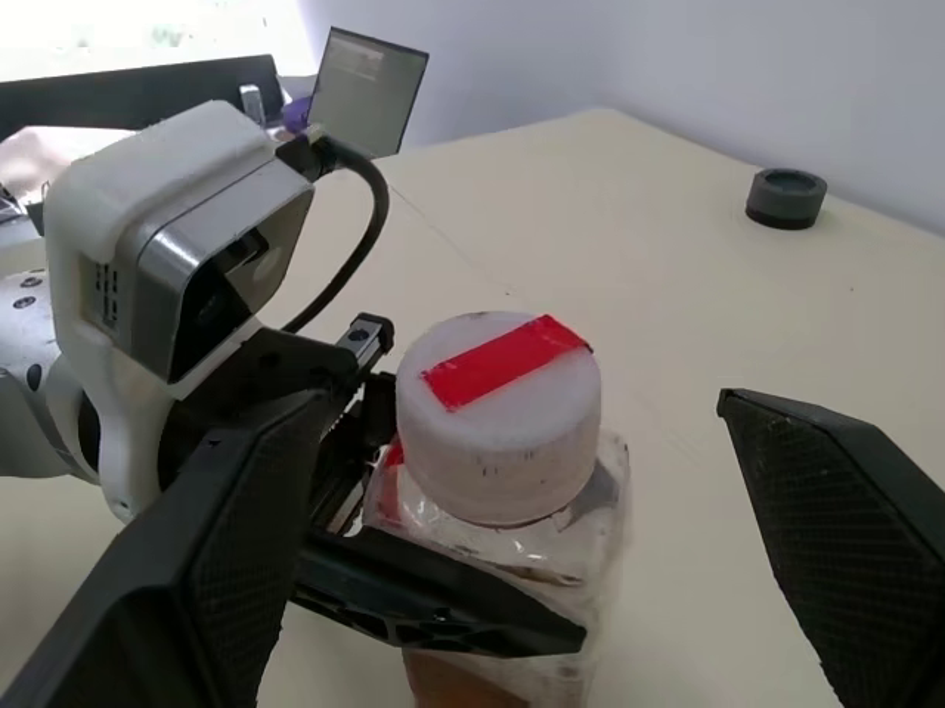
Prompt: What's the grasp width for the black cap?
Response: Approx. 6.1 centimetres.

Prompt: At what distance from the camera does the black cap appear?
Response: Approx. 52.9 centimetres.

